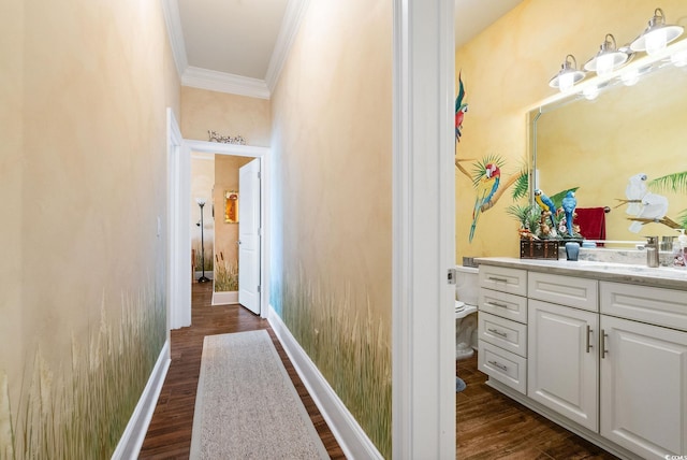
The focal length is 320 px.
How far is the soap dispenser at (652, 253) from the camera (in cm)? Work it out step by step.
Opposite edges: (652, 236), (652, 267)
True size ≈ 16.8 cm
Apparent size = 267 − 236 = 31 px
Depth = focal length × true size / apparent size = 320 × 16.8 / 31 = 173.4 cm
